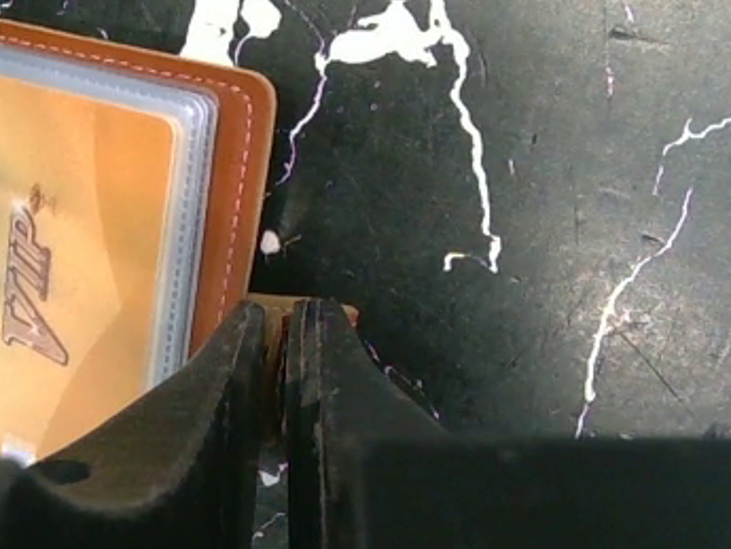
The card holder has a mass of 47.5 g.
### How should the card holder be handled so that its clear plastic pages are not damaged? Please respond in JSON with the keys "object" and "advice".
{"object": "card holder", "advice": "Grip it gently by its cover or strap, and avoid creasing or pulling on the clear plastic pages."}

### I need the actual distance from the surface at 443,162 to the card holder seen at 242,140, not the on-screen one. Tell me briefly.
Just about 4 centimeters.

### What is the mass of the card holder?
The card holder has a mass of 47.5 g.

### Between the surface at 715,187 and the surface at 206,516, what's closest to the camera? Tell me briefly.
Looks like the surface at 206,516.

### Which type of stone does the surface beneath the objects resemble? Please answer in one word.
Marble

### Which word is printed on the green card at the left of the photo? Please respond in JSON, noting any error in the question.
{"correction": "The card is not green; it is golden orange.", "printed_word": "VIP"}

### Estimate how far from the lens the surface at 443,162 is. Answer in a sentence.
It's roughly 15 centimeters from the lens.

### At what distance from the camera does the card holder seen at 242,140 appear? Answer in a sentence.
That's 15 centimeters.

